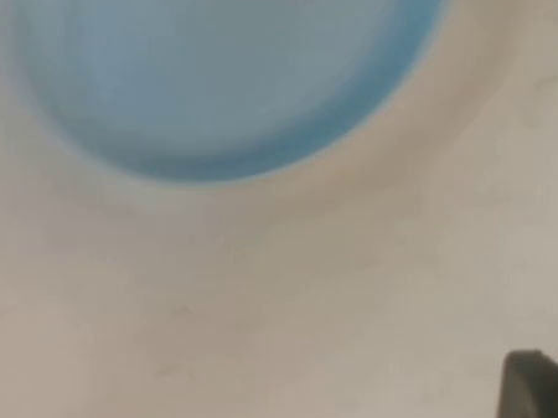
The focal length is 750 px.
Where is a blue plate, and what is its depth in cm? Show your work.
Pixel: (185, 67)
Edge pixels: (24, 68), (409, 68)
Size in pixels = 409 - 24 = 385 px
Physical size ≈ 17.8 cm
Depth = focal length × physical size / size in pixels = 750 × 17.8 / 385 = 34.7 cm
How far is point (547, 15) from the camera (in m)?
0.321
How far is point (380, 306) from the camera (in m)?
0.303
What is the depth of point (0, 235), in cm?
33.4
